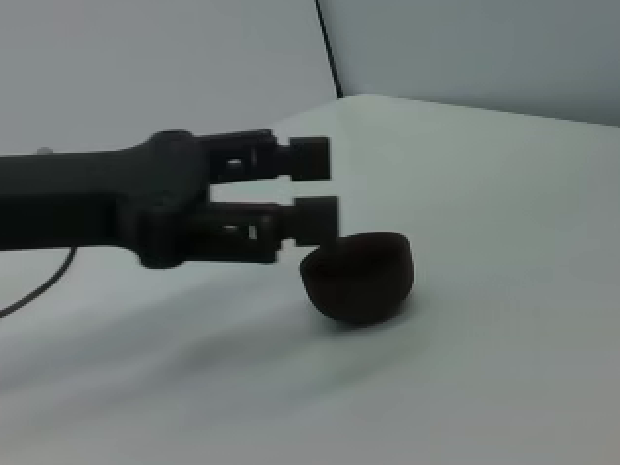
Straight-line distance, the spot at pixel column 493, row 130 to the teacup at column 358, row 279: 292 millimeters.
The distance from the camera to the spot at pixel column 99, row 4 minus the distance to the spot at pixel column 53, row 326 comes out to 235 millimeters.
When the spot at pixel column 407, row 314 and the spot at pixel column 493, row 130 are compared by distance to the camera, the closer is the spot at pixel column 407, row 314.
